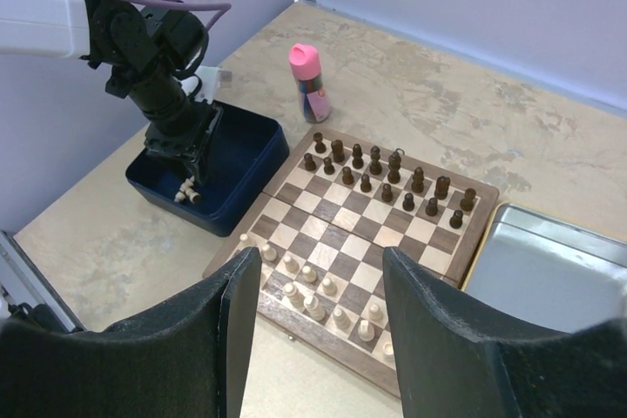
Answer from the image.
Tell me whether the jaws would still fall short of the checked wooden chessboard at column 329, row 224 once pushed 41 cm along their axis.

no

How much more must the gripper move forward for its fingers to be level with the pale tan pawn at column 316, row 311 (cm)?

9.8

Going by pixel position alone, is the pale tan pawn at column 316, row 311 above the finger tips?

no

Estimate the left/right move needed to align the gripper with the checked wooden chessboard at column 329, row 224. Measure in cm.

0.8 to the right

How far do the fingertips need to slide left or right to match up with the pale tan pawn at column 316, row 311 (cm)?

0.8 to the left

